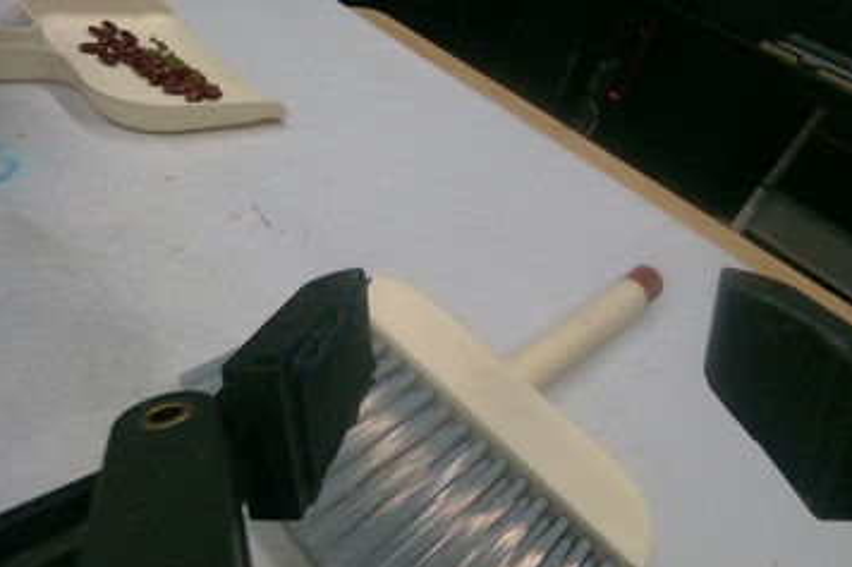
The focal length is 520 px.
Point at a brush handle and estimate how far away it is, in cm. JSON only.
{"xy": [558, 350], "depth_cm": 23.9}
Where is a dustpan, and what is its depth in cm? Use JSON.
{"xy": [37, 53], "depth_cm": 29.6}
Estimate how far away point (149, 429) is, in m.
0.06
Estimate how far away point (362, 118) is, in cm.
39.8
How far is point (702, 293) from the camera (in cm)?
35.9
